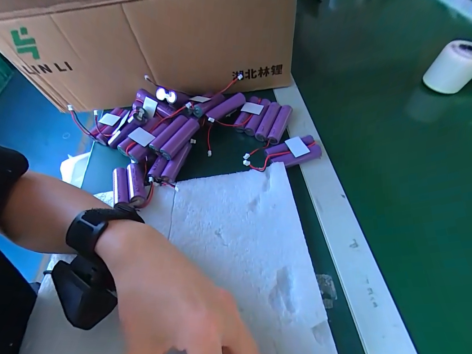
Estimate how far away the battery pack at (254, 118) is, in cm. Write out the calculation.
Opposite edges: (257, 97), (240, 132)
Real size ≈ 5.9 cm
Apparent size = √((257 − 240)² + (132 − 97)²) = 39 px
Focal length ≈ 230 px
Depth = focal length × real size / apparent size = 230 × 5.9 / 39 = 34.8 cm
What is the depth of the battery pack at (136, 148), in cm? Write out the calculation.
Opposite edges: (157, 117), (128, 157)
Real size ≈ 6.8 cm
Apparent size = √((157 − 128)² + (157 − 117)²) = 49 px
Depth = focal length × real size / apparent size = 230 × 6.8 / 49 = 31.9 cm
